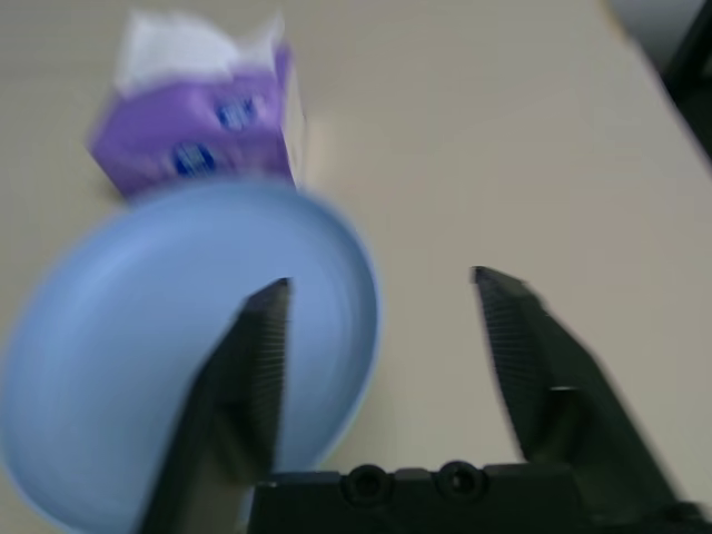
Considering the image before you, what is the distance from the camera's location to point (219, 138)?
10.02 inches

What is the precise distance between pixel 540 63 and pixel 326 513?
0.405 m

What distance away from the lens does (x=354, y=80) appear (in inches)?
14.17

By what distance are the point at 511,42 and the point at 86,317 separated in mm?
396

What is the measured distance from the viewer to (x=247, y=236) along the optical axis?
26.1 cm

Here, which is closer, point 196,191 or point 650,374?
point 650,374

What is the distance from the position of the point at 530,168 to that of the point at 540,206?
0.034 m

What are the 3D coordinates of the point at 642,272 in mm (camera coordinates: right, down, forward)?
(169, 3, 251)

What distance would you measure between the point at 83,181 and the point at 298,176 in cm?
15.0

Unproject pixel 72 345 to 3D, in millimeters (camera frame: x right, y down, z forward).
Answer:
(-147, 42, 230)

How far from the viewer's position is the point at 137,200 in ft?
0.931

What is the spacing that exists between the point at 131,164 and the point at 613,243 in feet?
0.966

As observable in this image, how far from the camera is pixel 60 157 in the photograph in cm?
31.2

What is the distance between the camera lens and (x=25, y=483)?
0.590 ft

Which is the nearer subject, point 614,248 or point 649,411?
point 649,411

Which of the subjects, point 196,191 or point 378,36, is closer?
point 196,191

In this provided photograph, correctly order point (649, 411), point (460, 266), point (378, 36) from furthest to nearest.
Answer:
point (378, 36)
point (460, 266)
point (649, 411)

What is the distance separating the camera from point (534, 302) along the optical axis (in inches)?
3.92

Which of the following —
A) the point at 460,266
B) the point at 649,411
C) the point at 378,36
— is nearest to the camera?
the point at 649,411

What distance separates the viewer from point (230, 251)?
25.7cm

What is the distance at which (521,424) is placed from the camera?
3.61 inches

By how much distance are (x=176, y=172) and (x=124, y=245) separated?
5.4 centimetres

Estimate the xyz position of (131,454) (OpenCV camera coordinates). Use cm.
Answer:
(-10.0, 8.6, 19.9)
